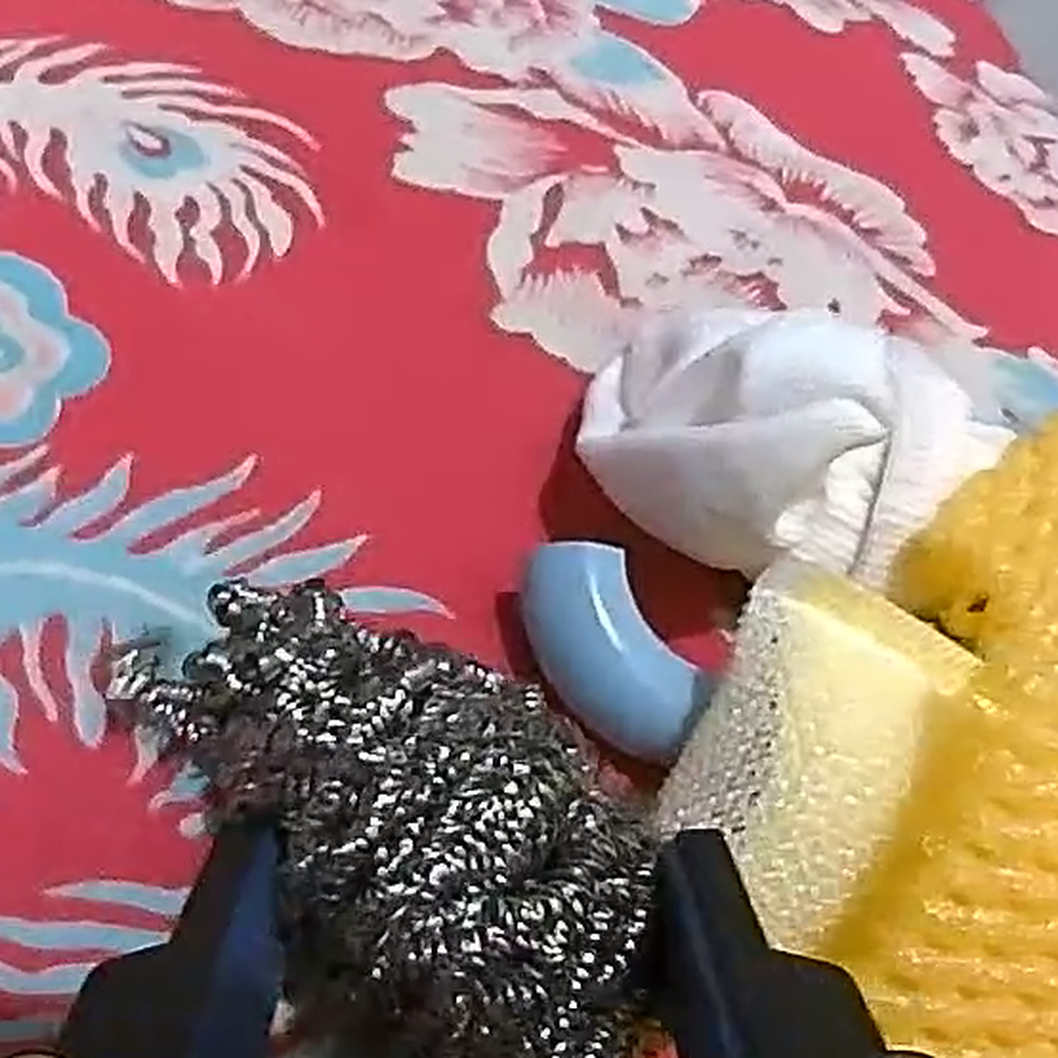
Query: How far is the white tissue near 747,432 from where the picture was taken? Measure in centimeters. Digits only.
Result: 14.2
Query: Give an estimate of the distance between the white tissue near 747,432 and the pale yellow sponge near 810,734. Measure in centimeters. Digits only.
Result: 3.8
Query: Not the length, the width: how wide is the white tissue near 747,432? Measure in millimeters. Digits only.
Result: 36
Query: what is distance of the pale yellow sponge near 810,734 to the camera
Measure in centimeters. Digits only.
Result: 13.4
